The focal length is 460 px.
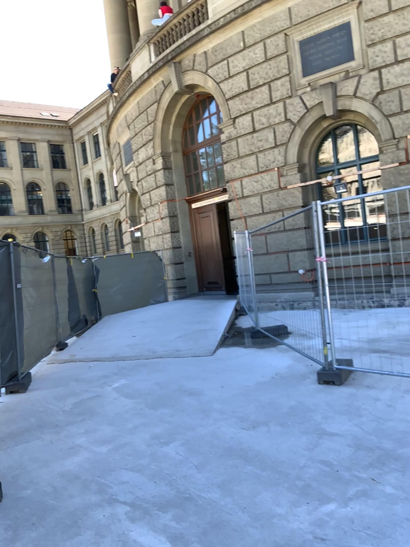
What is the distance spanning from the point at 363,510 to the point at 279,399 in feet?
6.56

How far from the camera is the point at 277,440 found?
3.52m

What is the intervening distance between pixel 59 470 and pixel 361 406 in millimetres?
2566

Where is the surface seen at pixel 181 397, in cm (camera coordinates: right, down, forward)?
(-26, 133, 485)

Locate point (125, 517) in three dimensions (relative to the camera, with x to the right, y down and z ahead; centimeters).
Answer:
(-46, 141, 264)

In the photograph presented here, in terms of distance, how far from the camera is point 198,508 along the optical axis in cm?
265

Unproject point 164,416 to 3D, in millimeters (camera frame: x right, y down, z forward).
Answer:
(-392, 1368, 4324)

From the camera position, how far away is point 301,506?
257 centimetres

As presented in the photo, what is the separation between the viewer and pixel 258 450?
336 cm

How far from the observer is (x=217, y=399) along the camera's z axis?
4656 mm

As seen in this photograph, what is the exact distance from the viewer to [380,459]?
3047mm

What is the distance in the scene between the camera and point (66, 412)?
15.4 ft

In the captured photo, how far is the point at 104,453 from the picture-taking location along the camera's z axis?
360 centimetres

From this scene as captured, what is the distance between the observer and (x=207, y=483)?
2.94m
